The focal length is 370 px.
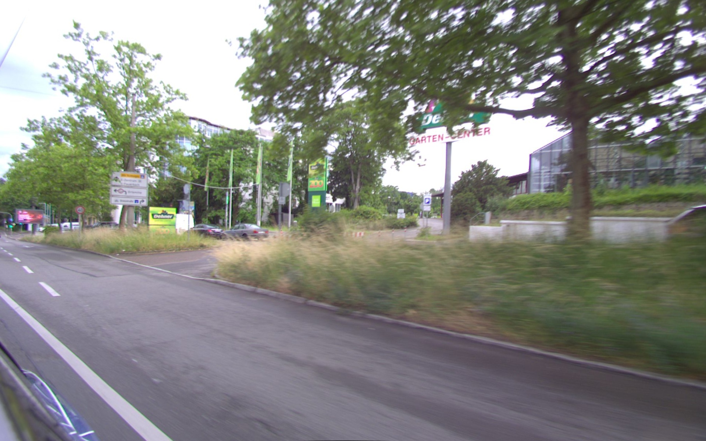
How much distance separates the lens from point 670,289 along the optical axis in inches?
197

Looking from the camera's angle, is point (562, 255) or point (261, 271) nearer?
point (562, 255)

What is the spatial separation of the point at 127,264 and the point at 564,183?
28.4 meters

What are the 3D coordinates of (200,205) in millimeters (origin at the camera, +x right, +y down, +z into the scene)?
(-17948, -1555, 44719)

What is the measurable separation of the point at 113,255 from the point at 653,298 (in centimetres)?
2216

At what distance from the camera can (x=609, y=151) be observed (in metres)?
25.9

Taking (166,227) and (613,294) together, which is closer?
(613,294)

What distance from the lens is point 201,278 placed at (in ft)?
36.6

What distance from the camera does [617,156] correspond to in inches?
1071

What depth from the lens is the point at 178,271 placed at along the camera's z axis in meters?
12.8

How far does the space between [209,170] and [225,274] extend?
112 feet

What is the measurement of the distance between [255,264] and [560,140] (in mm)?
22557

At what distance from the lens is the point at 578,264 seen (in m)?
6.22

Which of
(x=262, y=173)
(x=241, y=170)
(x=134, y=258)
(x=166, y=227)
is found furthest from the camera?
(x=262, y=173)

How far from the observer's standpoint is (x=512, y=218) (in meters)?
23.4

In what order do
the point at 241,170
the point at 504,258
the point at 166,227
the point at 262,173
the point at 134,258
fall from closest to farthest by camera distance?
the point at 504,258
the point at 134,258
the point at 166,227
the point at 241,170
the point at 262,173

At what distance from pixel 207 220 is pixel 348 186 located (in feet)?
89.9

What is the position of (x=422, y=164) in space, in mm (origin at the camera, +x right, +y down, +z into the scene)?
(2162, -1531, 10571)

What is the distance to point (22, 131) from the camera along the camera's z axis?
2331cm

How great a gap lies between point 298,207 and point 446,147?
155 feet

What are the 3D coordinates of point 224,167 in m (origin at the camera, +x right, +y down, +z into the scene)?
(-14.25, -5.80, 42.36)

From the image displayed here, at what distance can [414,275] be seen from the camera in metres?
7.27

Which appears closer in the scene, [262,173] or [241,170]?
[241,170]
